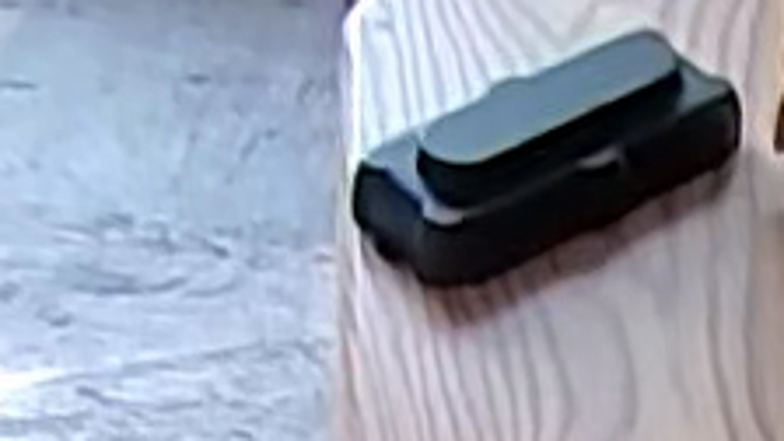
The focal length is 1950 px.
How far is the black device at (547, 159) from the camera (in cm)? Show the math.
Opposite edges: (368, 242), (725, 79)
Real size ≈ 10.7 cm
Apparent size = √((725 − 368)² + (242 − 79)²) = 392 px
Distance = focal length × real size ÷ apparent size = 1950 × 10.7 ÷ 392 = 53.2 cm
